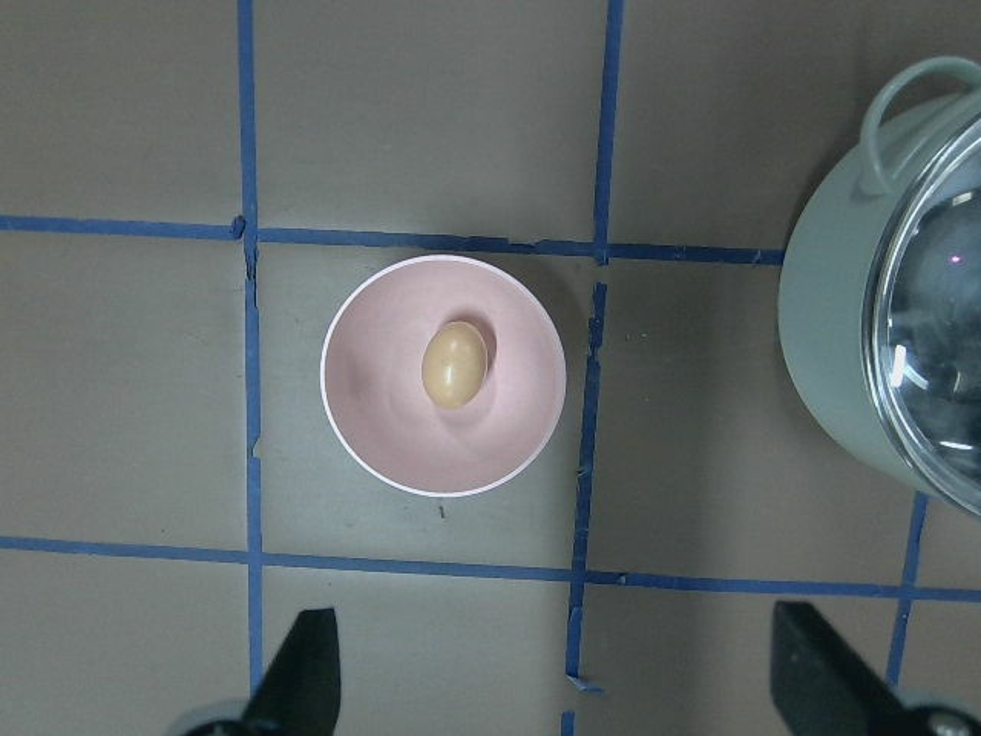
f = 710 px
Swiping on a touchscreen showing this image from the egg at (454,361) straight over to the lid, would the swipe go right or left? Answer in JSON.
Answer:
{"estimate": "right"}
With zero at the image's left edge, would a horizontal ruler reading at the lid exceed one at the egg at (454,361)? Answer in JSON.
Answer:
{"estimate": "yes"}
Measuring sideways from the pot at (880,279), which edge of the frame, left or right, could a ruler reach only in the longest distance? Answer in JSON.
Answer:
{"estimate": "left"}
